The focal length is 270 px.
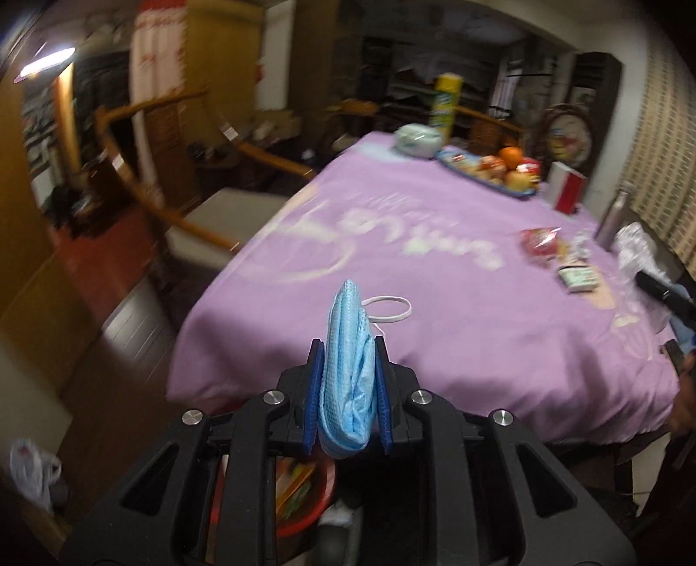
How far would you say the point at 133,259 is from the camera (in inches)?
61.45

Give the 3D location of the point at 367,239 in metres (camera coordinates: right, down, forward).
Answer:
(0.024, -0.051, 0.348)

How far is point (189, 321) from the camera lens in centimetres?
22.0

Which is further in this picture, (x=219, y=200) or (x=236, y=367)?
(x=219, y=200)

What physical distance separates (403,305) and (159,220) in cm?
64.7

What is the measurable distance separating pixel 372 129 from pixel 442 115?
1702mm

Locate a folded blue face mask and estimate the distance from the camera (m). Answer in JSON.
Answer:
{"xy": [348, 370], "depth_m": 0.098}

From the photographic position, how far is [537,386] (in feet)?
0.626

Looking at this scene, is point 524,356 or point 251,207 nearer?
point 524,356

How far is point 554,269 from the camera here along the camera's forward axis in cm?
36.7

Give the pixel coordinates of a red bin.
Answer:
(308,502)

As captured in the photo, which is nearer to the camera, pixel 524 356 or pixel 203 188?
pixel 524 356

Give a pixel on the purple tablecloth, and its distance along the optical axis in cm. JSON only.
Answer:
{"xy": [457, 314], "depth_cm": 25.7}

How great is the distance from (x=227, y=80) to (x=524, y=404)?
97.99 inches

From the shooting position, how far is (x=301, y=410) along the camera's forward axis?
75mm

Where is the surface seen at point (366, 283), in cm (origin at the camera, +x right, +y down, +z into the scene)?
(1.9, 0.5, 27.9)

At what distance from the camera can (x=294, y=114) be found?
7.043ft

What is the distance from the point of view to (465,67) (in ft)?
11.443

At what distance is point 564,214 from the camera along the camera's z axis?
628 millimetres

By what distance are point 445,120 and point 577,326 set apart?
0.721 meters
